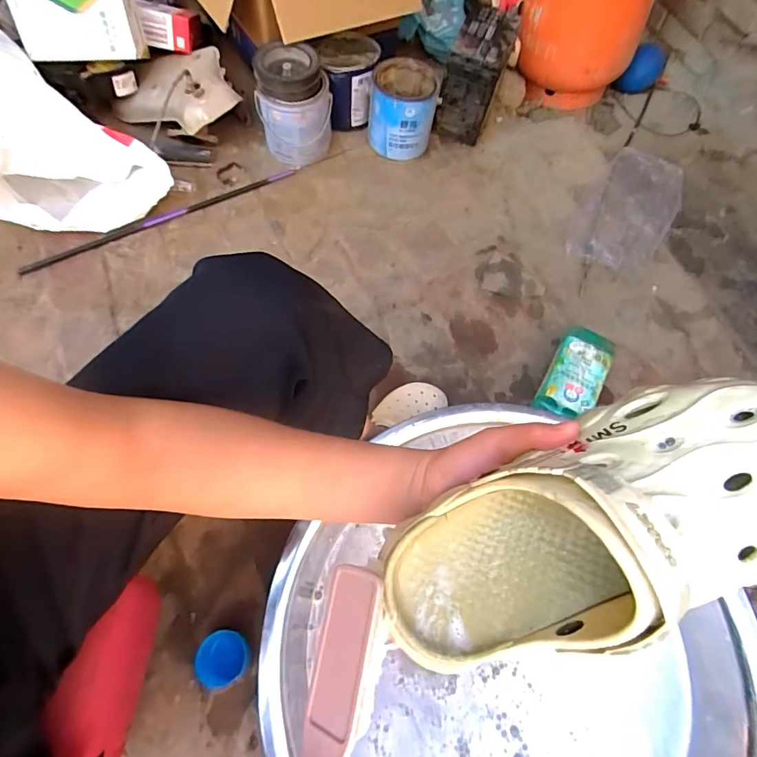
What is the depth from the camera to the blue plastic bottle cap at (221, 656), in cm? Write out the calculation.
Edge pixels: (221, 629), (221, 689)
Real size parallel to the image plane ≈ 8.2 cm
Apparent size = 689 − 629 = 60 px
Focal length ≈ 470 px
Depth = focal length × real size ÷ apparent size = 470 × 8.2 ÷ 60 = 64.2 cm
